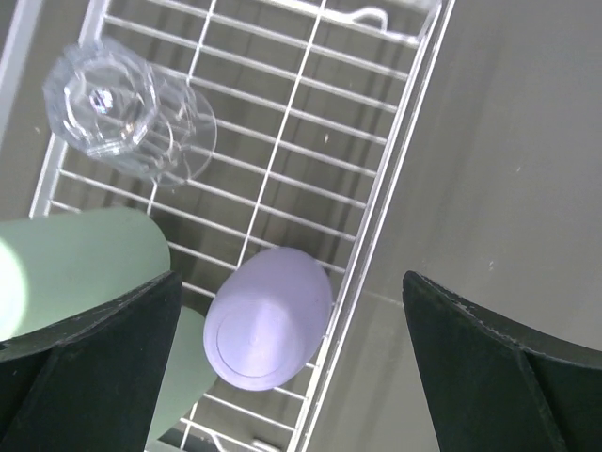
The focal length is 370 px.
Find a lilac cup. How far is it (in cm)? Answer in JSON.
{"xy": [268, 315], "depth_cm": 18.0}
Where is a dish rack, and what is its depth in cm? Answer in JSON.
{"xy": [312, 84], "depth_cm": 32.8}
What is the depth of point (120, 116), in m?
0.208
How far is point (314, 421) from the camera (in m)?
0.326
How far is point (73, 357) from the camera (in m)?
0.077
